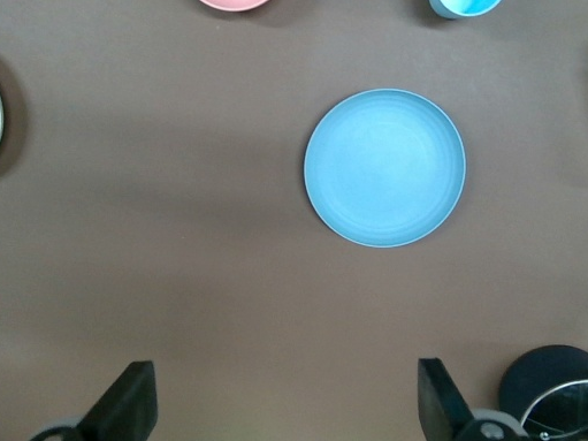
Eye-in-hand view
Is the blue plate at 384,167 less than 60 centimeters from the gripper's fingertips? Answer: Yes.
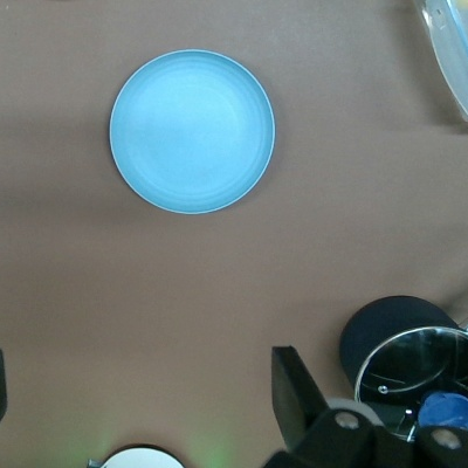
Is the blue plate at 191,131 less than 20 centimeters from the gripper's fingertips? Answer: No.
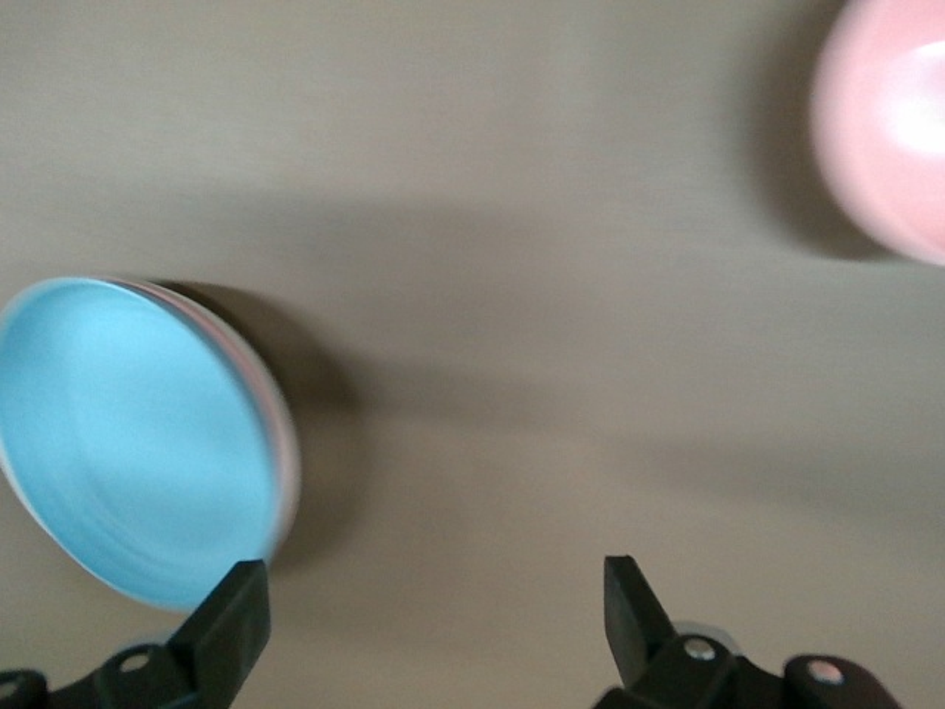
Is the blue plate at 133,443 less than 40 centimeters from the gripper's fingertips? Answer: Yes.
